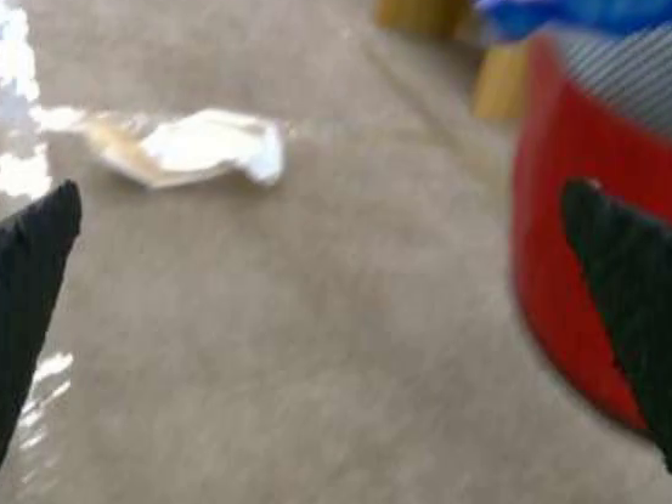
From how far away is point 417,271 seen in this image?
64.5 centimetres

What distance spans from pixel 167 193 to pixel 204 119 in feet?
0.274

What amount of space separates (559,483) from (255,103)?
523 millimetres

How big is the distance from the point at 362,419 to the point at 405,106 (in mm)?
592

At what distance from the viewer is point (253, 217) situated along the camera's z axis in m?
0.619

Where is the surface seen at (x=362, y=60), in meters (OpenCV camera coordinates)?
(0.048, -0.267, 1.100)

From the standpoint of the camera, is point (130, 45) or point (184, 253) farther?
point (130, 45)

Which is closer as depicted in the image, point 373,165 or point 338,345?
point 338,345

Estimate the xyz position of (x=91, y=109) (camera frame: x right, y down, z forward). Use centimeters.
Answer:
(-29.0, -12.7, 67.7)

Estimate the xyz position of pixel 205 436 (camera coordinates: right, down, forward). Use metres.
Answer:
(-0.092, 0.097, 0.418)

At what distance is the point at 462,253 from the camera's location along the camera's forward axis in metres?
0.707

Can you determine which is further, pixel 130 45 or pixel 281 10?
pixel 281 10

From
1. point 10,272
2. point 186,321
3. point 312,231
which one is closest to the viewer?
point 10,272

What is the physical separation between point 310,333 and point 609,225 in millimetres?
417

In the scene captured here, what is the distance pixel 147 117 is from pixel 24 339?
2.145 feet

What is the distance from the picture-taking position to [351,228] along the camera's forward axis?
2.177 feet

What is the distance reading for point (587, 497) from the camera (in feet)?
1.654

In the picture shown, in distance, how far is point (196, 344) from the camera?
0.472 meters

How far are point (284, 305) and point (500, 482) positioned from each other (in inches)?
8.03

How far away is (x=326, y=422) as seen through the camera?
0.465 metres

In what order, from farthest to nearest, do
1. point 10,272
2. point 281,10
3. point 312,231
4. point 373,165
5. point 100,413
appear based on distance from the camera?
point 281,10 → point 373,165 → point 312,231 → point 100,413 → point 10,272

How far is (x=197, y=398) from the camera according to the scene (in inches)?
17.23

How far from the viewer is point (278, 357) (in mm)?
492
